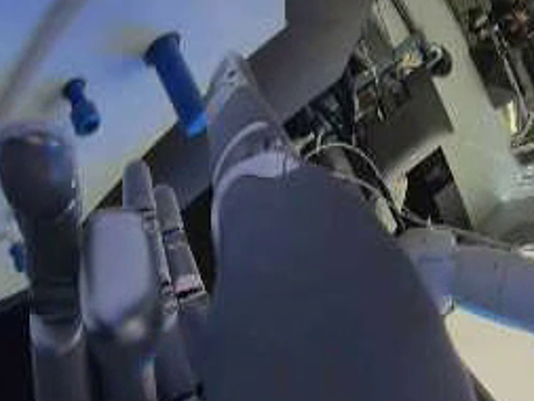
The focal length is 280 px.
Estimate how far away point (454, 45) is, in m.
2.21
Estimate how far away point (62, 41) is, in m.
0.09
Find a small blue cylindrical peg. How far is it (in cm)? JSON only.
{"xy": [83, 112], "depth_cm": 11.0}
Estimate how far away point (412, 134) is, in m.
1.33
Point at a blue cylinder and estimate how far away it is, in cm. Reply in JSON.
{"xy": [163, 55], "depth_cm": 13.0}
